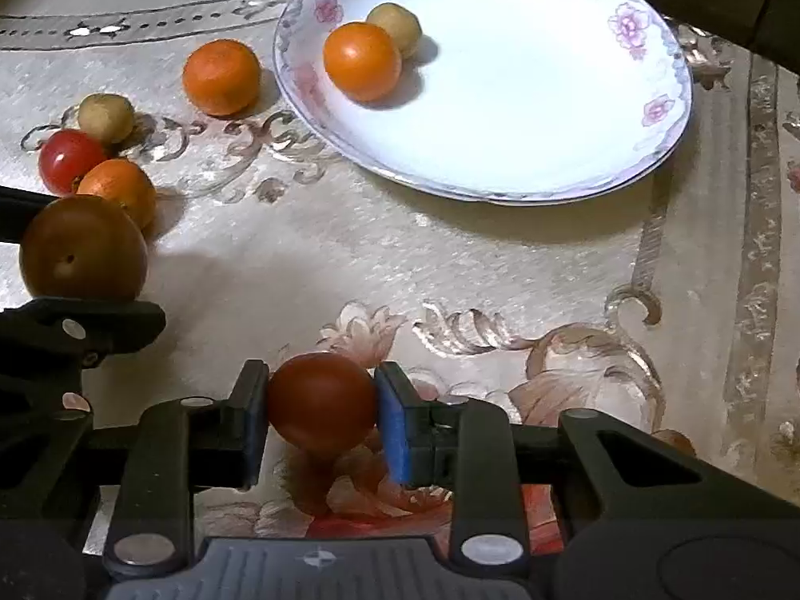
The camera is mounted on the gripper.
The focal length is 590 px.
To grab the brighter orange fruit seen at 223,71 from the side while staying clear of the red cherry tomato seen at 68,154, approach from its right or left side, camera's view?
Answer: Right.
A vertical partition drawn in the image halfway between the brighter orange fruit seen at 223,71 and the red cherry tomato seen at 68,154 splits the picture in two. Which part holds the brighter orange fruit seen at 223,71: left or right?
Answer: Right.
